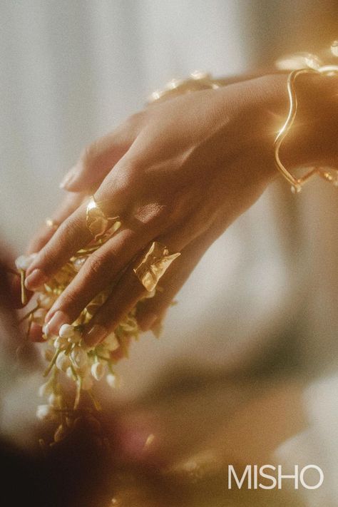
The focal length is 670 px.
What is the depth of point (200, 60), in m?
0.40
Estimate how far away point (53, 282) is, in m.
0.34
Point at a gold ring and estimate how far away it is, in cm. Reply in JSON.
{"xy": [153, 265], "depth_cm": 33.2}
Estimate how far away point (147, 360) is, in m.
0.40
